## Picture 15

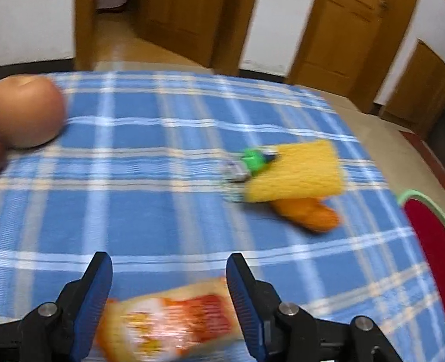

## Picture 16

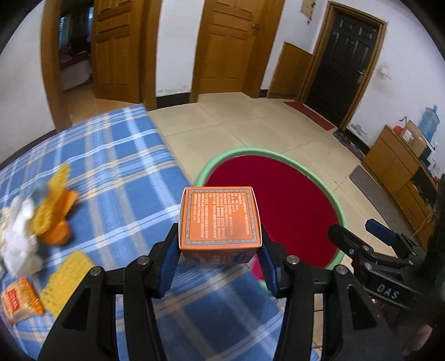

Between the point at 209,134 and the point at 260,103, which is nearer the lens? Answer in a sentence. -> Checking the point at 260,103 against the point at 209,134, the one with less depth is the point at 209,134.
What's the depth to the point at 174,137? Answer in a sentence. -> The camera sees the point at 174,137 at a depth of 1.182 meters.
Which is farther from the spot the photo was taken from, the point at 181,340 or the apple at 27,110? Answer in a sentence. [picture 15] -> In terms of distance to the camera, between the point at 181,340 and the apple at 27,110 the larger belongs to the apple at 27,110.
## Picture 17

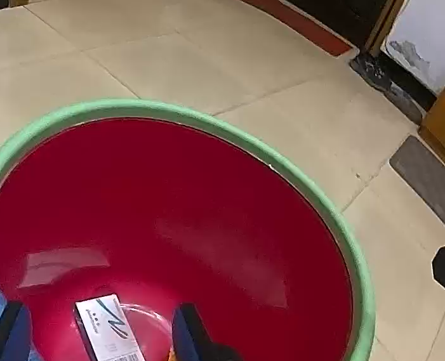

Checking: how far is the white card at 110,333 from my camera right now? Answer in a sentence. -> The camera sees the white card at 110,333 at a depth of 0.376 meters.
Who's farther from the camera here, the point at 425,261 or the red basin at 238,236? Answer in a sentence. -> Comparing how far the point at 425,261 and the red basin at 238,236 are from the camera, the farther is the point at 425,261.
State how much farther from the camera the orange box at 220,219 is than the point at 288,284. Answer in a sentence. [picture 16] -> Relative to the camera, the orange box at 220,219 is deeper than the point at 288,284 by 0.041 meters.
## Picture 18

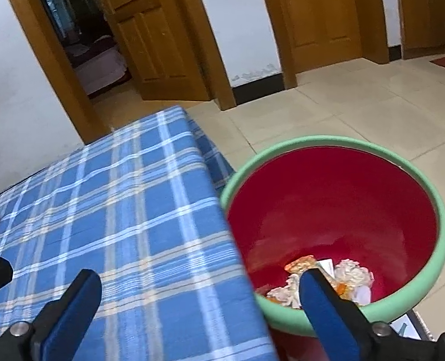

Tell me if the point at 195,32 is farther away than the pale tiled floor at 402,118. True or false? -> True
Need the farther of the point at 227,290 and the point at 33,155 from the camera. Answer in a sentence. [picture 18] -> Between the point at 227,290 and the point at 33,155, the more distant from the lens is the point at 33,155.
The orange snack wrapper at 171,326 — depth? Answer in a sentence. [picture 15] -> The orange snack wrapper at 171,326 has a depth from the camera of 0.117 meters.
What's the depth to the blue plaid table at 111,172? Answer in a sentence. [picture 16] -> Along the camera's viewing axis, the blue plaid table at 111,172 is 0.192 meters out.
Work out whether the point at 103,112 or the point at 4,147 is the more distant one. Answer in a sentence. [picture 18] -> Ranking the point at 103,112 and the point at 4,147 by depth, the farther comes out as the point at 103,112.
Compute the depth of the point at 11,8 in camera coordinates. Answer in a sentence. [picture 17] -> From where the picture was taken, the point at 11,8 is about 1.388 meters away.
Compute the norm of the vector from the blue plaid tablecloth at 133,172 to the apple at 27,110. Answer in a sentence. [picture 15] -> From the blue plaid tablecloth at 133,172 to the apple at 27,110 it is 0.104 meters.
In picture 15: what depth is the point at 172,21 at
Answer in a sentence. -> Relative to the camera, the point at 172,21 sits at a depth of 1.688 meters.
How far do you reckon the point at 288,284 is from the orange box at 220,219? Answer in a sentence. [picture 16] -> From the point at 288,284 to the orange box at 220,219 it is 0.055 meters.
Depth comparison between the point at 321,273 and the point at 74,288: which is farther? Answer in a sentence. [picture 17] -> Between the point at 321,273 and the point at 74,288, the one lying at greater depth is the point at 74,288.
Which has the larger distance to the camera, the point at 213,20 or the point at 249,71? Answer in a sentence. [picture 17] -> Between the point at 213,20 and the point at 249,71, the more distant from the lens is the point at 213,20.
